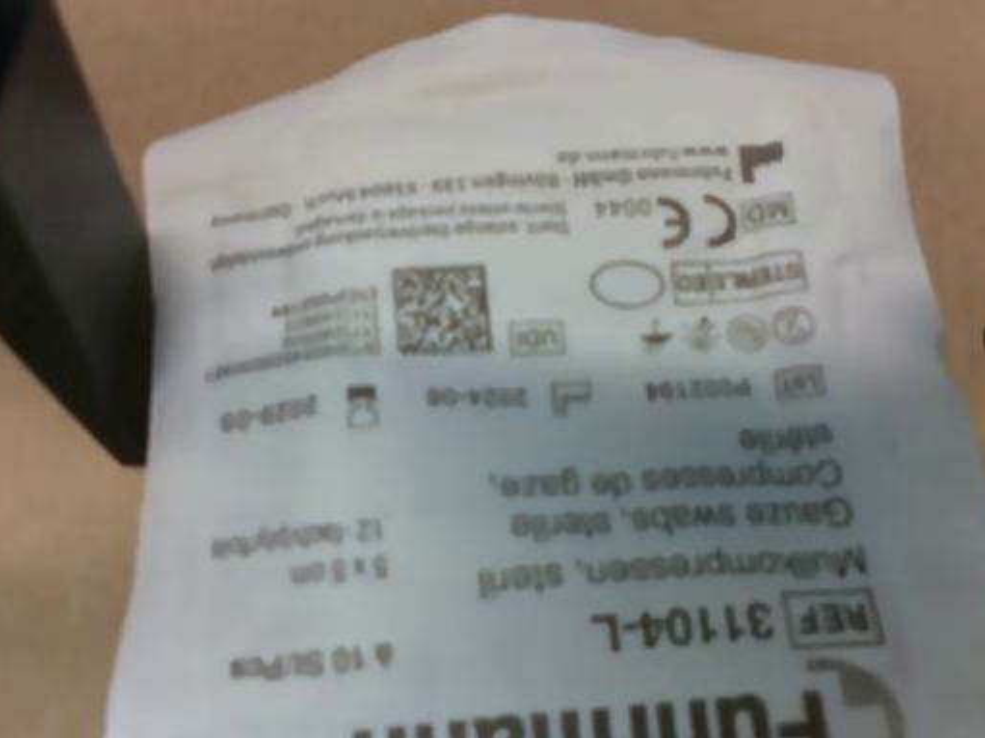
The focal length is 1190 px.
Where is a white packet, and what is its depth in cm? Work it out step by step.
Pixel: (573, 553)
Opposite edges: (149, 471), (982, 471)
Size in the image = 982 − 149 = 833 px
Actual size ≈ 6.9 cm
Depth = focal length × actual size ÷ size in the image = 1190 × 6.9 ÷ 833 = 9.9 cm
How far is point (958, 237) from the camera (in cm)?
13.9
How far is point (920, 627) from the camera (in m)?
0.093
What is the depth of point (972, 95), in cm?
14.7
